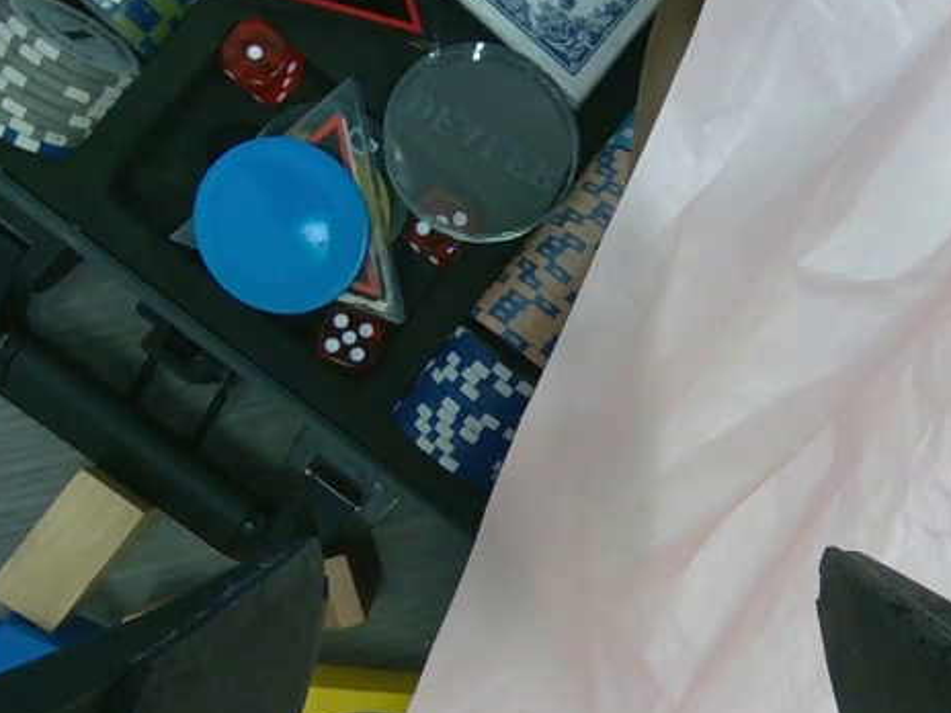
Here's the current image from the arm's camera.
For someone opposite the camera, to bring the yellow block @ (351, 691) closer to the wooden block @ (93, 523), should I say move it to your right or left?
right
Sharing only one half of the picture, left or right, which half would mostly leave out the black case @ (37, 212)?
right
Suppose the yellow block @ (351, 691) stays put and the wooden block @ (93, 523) gets nudged away from it. Seen from the camera, does the wooden block @ (93, 523) slide right or left?
left
If the image is covered over from the top downward, is the yellow block @ (351, 691) hidden before the wooden block @ (93, 523)?
no
